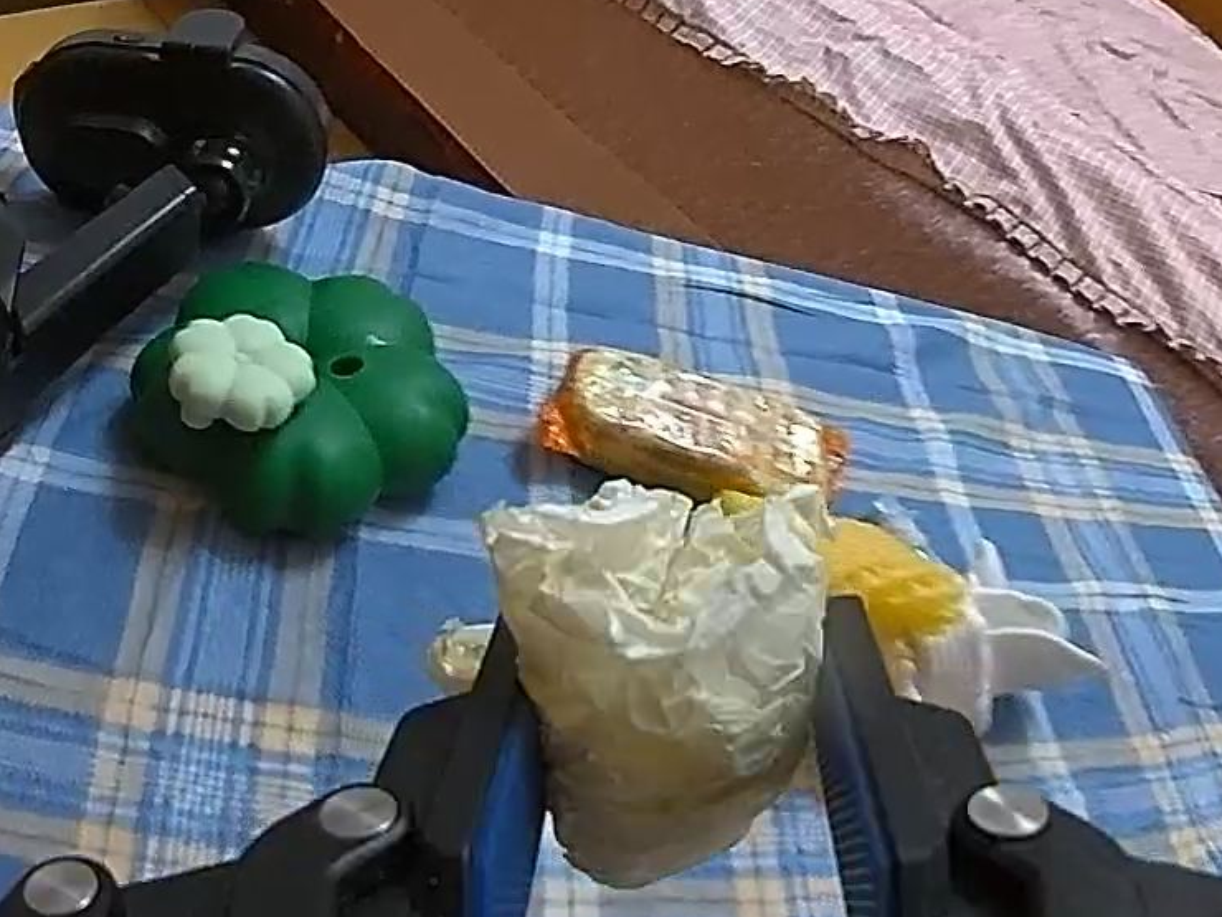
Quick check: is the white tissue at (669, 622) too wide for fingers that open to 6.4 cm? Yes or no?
no
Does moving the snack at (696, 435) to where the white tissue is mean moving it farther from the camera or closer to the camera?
closer
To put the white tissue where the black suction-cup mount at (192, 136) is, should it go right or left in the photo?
left
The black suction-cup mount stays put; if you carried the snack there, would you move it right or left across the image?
left
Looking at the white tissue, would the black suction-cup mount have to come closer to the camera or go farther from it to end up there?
closer
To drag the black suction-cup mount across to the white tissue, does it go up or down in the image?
down
